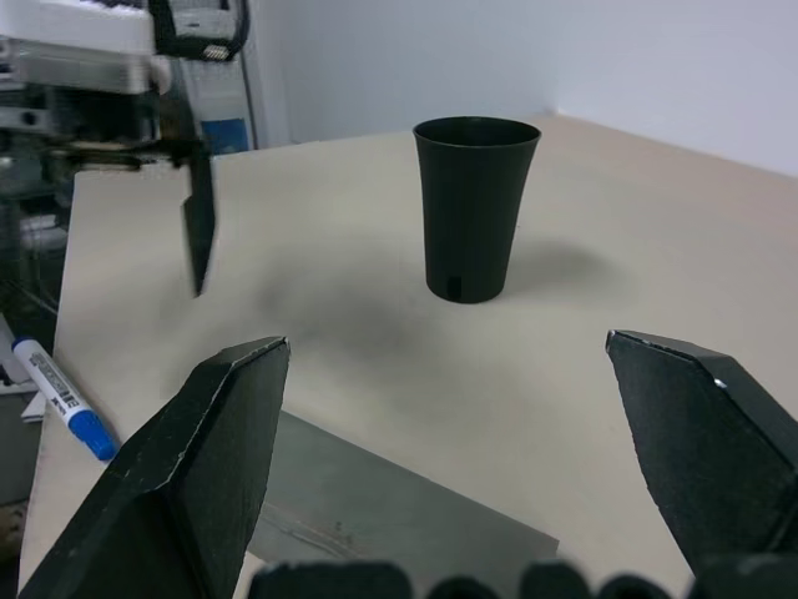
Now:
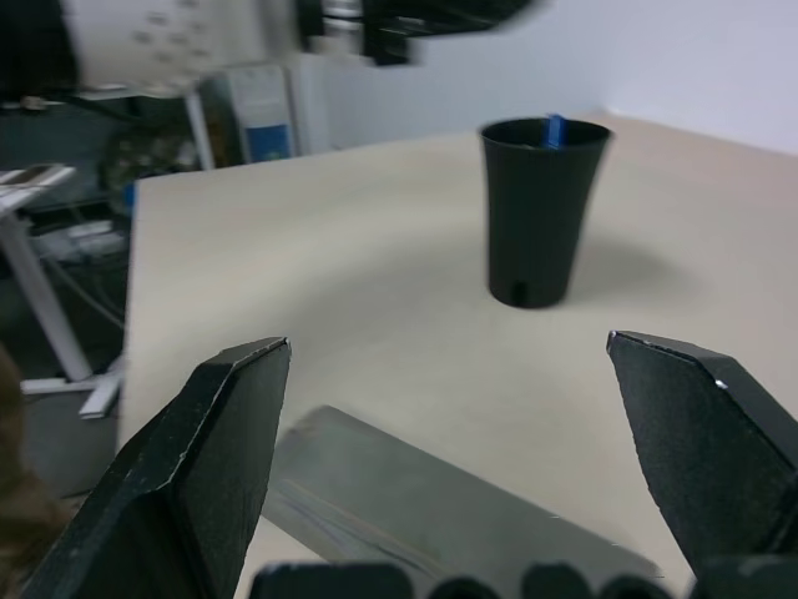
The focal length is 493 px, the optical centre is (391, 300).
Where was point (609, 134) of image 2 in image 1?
[539, 133]
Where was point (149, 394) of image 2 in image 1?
[75, 393]
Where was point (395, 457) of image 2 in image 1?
[324, 450]
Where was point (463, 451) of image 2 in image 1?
[391, 443]
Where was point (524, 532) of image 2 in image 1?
[444, 519]
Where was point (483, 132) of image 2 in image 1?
[417, 130]
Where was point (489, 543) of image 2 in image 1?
[409, 531]
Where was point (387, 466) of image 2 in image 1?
[315, 459]
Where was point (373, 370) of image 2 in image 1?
[308, 365]
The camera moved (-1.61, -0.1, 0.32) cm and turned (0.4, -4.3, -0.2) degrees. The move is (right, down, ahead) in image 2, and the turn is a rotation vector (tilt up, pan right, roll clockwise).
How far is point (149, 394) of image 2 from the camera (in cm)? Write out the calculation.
Same point in image 1: (75, 393)
Lens distortion: small
With the camera's turn undone = (75, 393) rotated by (-0.4, 4.3, 0.2) degrees = (124, 391)
Disparity in x = 124 - 149 = -25 px
Pixels from centre = 124 - 391 = -267 px
Depth = (focal length × move right - pixels from centre × move ahead) / disparity = (493 × (-1.61) - (-267) × 0.32) / (-25) = (-793.73 - (-85.44)) / (-25) = -708.29 / (-25) = 28.3 cm
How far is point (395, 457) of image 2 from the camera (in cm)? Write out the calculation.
Same point in image 1: (324, 450)
Lens distortion: small
With the camera's turn undone = (324, 450) rotated by (-0.4, 4.3, 0.2) degrees = (361, 452)
Disparity in x = 361 - 395 = -34 px
Pixels from centre = 361 - 391 = -30 px
Depth = (focal length × move right - pixels from centre × move ahead) / disparity = (493 × (-1.61) - (-30) × 0.32) / (-34) = (-793.73 - (-9.6)) / (-34) = -784.13 / (-34) = 23.1 cm
